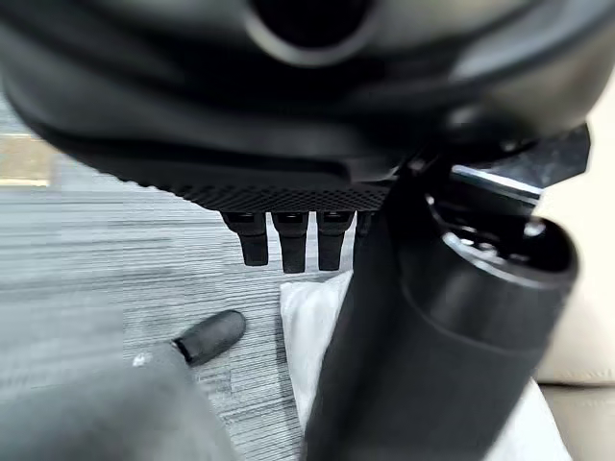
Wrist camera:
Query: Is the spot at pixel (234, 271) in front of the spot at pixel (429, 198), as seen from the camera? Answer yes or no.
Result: no
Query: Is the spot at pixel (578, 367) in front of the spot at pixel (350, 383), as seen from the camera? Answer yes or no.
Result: no
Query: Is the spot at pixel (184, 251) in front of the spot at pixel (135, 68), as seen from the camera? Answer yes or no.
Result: no
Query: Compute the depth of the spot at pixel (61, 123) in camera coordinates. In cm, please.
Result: about 5.2 centimetres
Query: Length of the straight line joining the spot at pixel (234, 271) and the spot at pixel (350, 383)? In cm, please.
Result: about 57.7 centimetres
